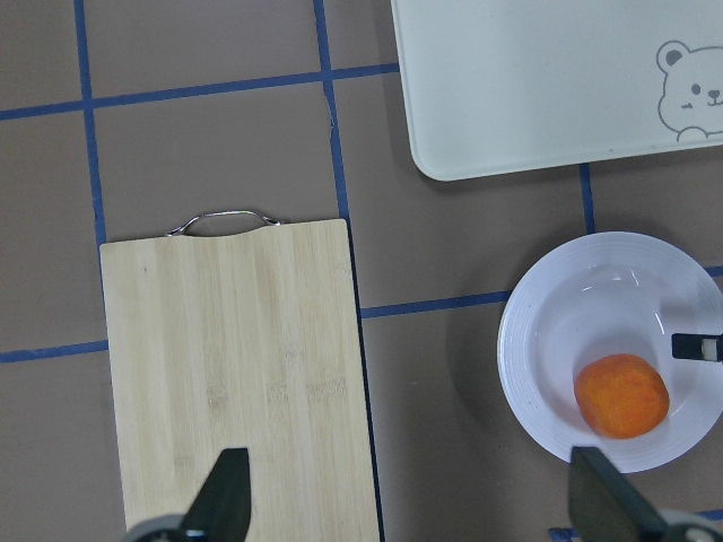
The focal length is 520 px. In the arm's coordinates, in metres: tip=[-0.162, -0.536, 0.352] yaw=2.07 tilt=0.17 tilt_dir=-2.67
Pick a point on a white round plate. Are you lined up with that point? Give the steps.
White round plate: pixel (613, 293)
Going straight down, the gripper lands at: (379, 352)
Offset right in the picture ≈ 0.227 m
Offset up in the picture ≈ 0.054 m
Picture right, in the arm's axes = (cos(yaw), sin(yaw)) = (cos(2.07), sin(2.07)) = (-0.479, 0.878)
Picture up, in the arm's axes = (-sin(yaw), cos(yaw)) = (-0.878, -0.479)
Move = offset right × picture right + offset up × picture up = 0.227 × (-0.479, 0.878) + 0.054 × (-0.878, -0.479) = (-0.156, 0.173) m
Target = tip + move = (-0.162, -0.536) + (-0.156, 0.173) = (-0.318, -0.363) m
Distance to move = √((-0.156)² + 0.173²) = 0.233 m
Lined up (within 0.02 m)? 0.233 ≥ 0.02, so no
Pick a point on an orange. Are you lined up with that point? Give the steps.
Orange: pixel (621, 394)
Going straight down, the gripper lands at: (379, 352)
Offset right in the picture ≈ 0.205 m
Offset up in the picture ≈ -0.033 m
Picture right, in the arm's axes = (cos(yaw), sin(yaw)) = (cos(2.07), sin(2.07)) = (-0.479, 0.878)
Picture up, in the arm's axes = (-sin(yaw), cos(yaw)) = (-0.878, -0.479)
Move = offset right × picture right + offset up × picture up = 0.205 × (-0.479, 0.878) + (-0.033) × (-0.878, -0.479) = (-0.069, 0.196) m
Target = tip + move = (-0.162, -0.536) + (-0.069, 0.196) = (-0.231, -0.340) m
Distance to move = √((-0.069)² + 0.196²) = 0.208 m
Lined up (within 0.02 m)? 0.208 ≥ 0.02, so no
